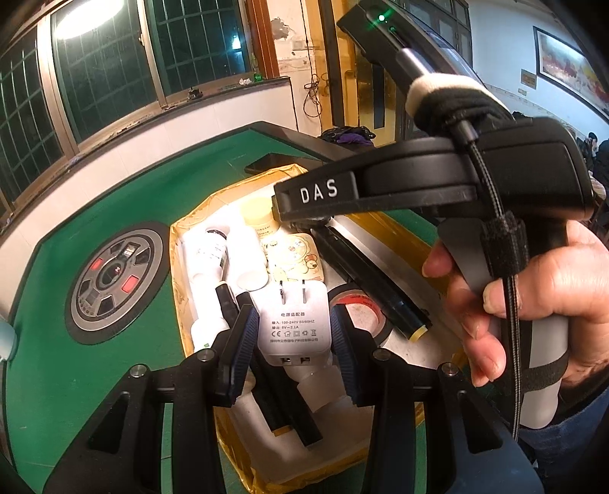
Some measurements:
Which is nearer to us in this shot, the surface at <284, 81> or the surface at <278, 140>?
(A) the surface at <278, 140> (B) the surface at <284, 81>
A

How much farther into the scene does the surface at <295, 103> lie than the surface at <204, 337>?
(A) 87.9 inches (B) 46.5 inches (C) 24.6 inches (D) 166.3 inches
B

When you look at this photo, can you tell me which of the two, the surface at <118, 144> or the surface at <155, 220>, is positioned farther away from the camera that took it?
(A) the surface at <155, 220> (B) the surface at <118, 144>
B

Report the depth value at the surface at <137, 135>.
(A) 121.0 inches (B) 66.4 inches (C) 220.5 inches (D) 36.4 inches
D

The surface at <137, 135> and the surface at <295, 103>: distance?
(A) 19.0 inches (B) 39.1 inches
B

